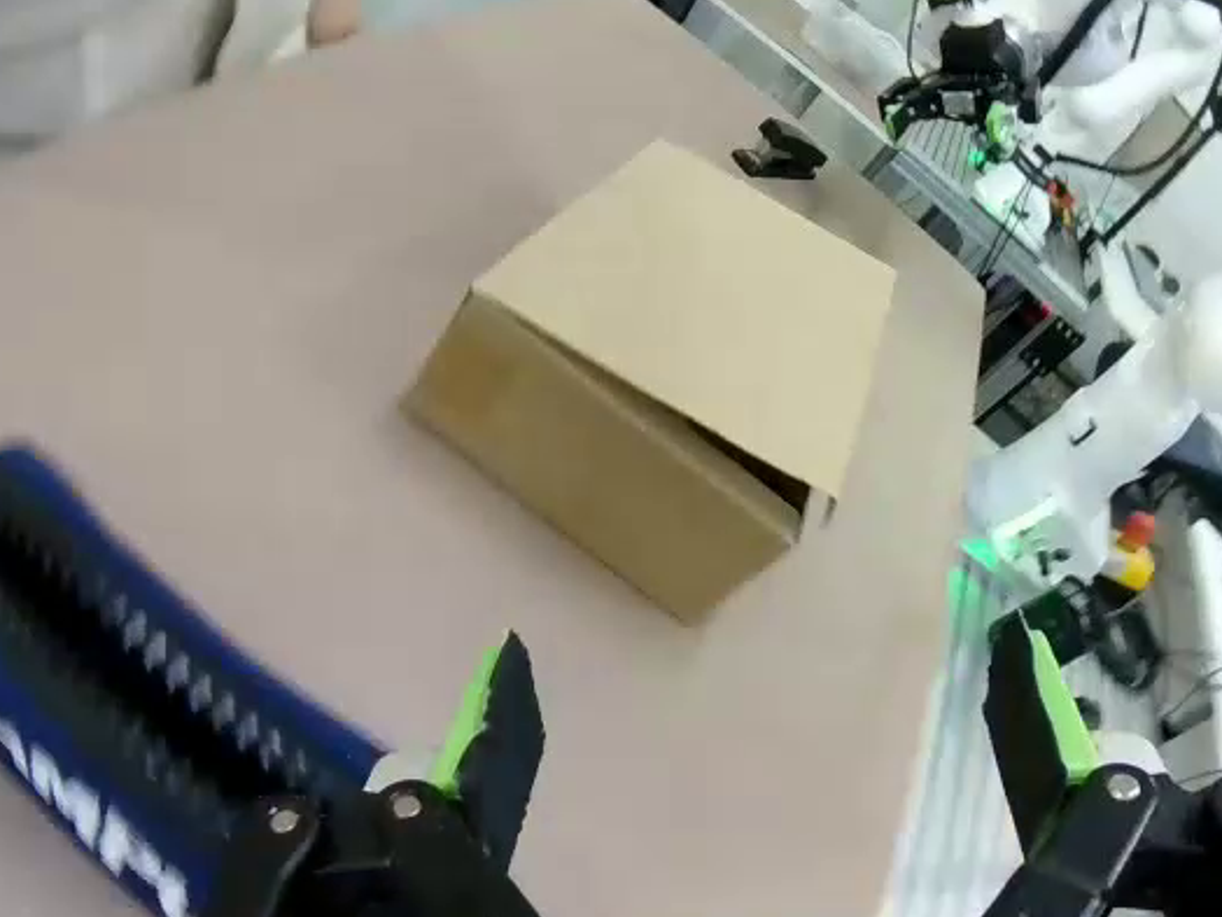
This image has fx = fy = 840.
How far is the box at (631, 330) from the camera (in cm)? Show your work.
Physical span ≈ 18.1 cm
Endpoints: (518, 247), (840, 485)
Span in pixels = √((840 - 518)² + (485 - 247)²) = 400 px
Depth = focal length × physical span / span in pixels = 840 × 18.1 / 400 = 38.0 cm
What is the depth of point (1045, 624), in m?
0.76
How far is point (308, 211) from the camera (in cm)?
43.4
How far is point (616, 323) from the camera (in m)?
0.37
